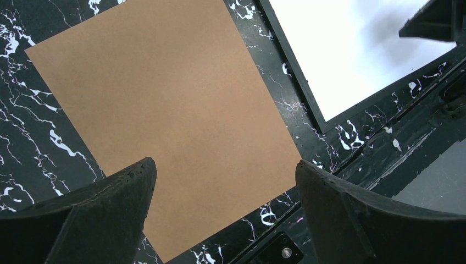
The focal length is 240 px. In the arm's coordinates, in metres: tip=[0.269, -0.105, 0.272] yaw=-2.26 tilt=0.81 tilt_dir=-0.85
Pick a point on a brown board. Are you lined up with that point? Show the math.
Brown board: at (149, 72)
Where the gripper would land, going straight down: (201, 133)
Offset right in the image: about -0.082 m
Offset up in the image: about 0.097 m
Image right, in the arm's axes = (cos(yaw), sin(yaw)) = (cos(-2.26), sin(-2.26)) = (-0.636, -0.772)
Image up, in the arm's axes = (-sin(yaw), cos(yaw)) = (0.772, -0.636)
Move = offset right * image right + offset up * image up = -0.082 * (-0.636, -0.772) + 0.097 * (0.772, -0.636) = (0.127, 0.002) m
Target = tip + move = (0.269, -0.105) + (0.127, 0.002) = (0.396, -0.103) m
Length of the move = sqrt(0.127^2 + 0.002^2) = 0.127 m
Lined up (within 0.02 m)? 0.127 >= 0.02, so no
